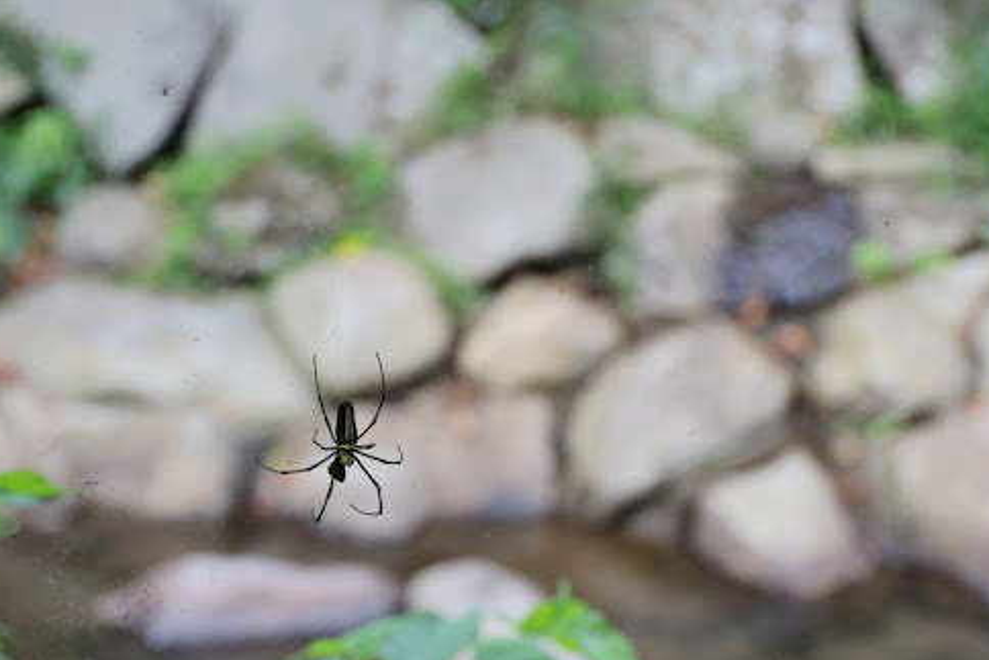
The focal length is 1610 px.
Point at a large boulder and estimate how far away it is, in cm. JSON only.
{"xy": [673, 411], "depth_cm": 370.3}
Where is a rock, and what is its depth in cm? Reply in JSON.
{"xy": [150, 352], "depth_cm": 333.2}
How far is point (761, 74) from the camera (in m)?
3.12
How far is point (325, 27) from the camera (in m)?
3.04
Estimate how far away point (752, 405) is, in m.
3.63
